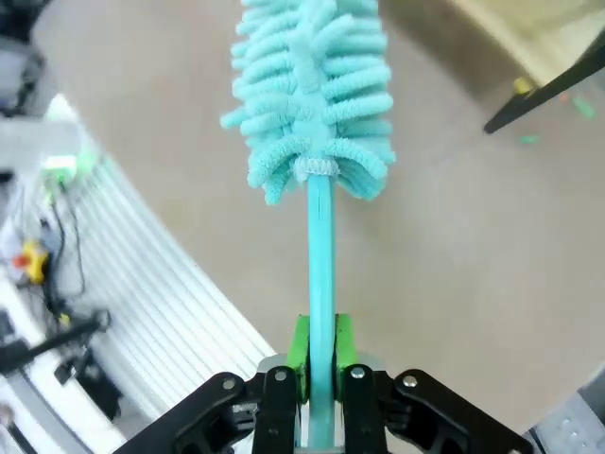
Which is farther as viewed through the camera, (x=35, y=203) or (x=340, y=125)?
(x=35, y=203)

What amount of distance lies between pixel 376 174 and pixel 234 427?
9.9 cm

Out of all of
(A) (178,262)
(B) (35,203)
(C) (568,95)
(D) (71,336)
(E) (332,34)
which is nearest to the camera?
(E) (332,34)

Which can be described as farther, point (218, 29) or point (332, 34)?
point (218, 29)

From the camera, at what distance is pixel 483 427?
7.2 cm

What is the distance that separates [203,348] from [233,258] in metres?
0.292

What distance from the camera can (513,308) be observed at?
37.0 cm

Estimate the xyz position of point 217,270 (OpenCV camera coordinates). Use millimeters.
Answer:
(-112, 47, 442)

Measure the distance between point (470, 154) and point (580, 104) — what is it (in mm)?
192

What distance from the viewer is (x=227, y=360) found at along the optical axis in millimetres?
621

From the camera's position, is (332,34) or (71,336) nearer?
(332,34)

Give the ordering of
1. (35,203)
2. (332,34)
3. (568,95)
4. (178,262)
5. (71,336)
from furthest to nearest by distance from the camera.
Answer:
(35,203) > (178,262) > (71,336) > (568,95) > (332,34)

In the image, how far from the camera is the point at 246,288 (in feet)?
1.436

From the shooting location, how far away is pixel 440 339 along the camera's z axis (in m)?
0.395

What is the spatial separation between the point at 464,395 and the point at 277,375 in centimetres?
41.5

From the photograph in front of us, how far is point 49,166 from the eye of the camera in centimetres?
56.3

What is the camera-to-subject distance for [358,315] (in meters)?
0.412

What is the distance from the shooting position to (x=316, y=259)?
121mm

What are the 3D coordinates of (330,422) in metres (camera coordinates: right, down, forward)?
(0.010, 0.070, 0.114)

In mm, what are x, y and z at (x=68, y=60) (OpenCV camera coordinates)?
(-431, -321, 462)

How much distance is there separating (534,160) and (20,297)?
1053mm

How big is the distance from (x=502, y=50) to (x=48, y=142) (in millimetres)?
755

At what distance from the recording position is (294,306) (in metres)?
0.428
